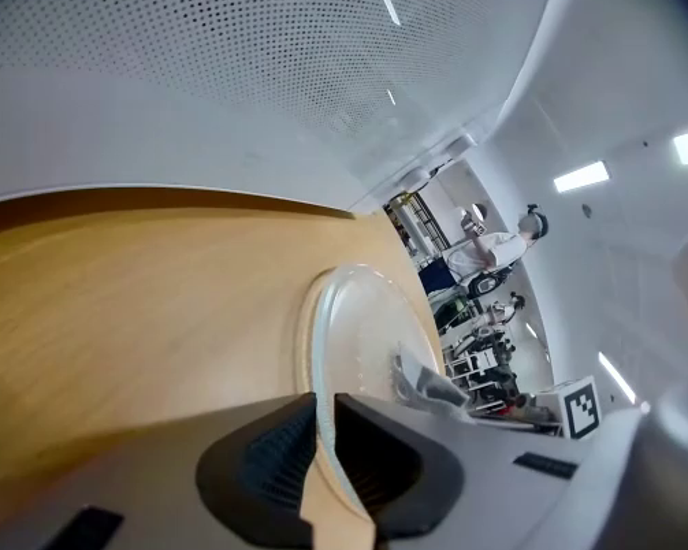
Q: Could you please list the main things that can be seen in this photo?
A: There is a gripper, a round plate-like object, a wooden surface, a perforated white panel, a crumpled grey item, people, ceiling lights and a black-and-white square marker.
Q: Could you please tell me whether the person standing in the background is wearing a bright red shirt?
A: No, the shirt is white.
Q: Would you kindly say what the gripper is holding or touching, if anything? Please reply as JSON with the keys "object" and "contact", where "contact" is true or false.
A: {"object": "rim of a round, pale plate-like object", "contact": true}
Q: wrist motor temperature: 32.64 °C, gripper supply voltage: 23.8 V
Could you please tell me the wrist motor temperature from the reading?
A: The wrist motor temperature is 32.64 °C.
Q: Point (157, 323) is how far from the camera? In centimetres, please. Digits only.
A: 6.6
